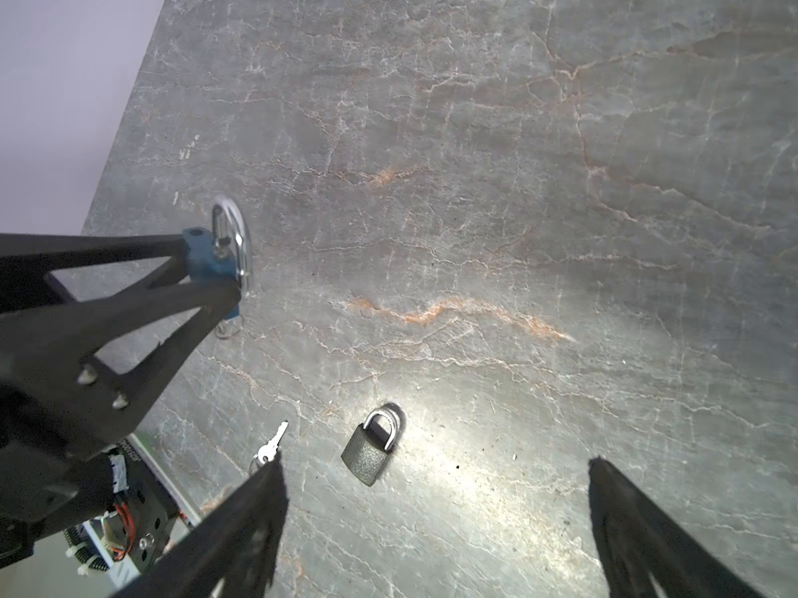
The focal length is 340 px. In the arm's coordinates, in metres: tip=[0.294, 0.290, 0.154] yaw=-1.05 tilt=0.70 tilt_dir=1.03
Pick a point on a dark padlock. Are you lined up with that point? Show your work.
Dark padlock: at (366, 455)
Spot straight below the gripper: (512, 395)
Gap right in the image ≈ -0.106 m
Gap up in the image ≈ -0.045 m
Image right, in the arm's axes = (cos(yaw), sin(yaw)) = (cos(-1.05), sin(-1.05)) = (0.498, -0.867)
Image up, in the arm's axes = (-sin(yaw), cos(yaw)) = (0.867, 0.498)
Move = gap right * image right + gap up * image up = -0.106 * (0.498, -0.867) + (-0.045) * (0.867, 0.498) = (-0.092, 0.069) m
Target = tip + move = (0.294, 0.290) + (-0.092, 0.069) = (0.202, 0.359) m
Distance to move = sqrt((-0.092)^2 + 0.069^2) = 0.115 m
Lined up (within 0.02 m)? 0.115 >= 0.02, so no
